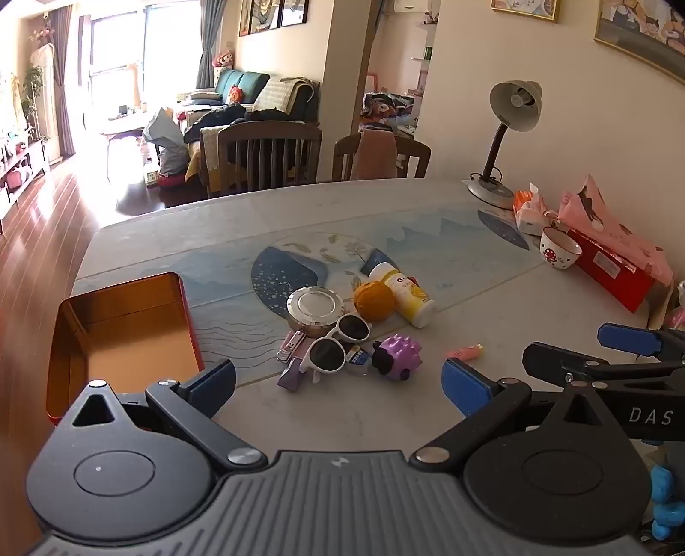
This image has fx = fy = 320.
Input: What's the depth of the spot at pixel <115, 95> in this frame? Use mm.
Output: around 3007 mm
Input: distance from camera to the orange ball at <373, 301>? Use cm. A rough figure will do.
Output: around 42 cm
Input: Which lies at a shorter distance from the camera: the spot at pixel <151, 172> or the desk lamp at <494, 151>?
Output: the desk lamp at <494, 151>
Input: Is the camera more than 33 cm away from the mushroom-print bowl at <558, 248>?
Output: yes
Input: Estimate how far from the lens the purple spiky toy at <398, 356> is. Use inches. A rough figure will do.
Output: around 13 in
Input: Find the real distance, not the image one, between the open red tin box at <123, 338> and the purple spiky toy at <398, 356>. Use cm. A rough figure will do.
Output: around 35 cm
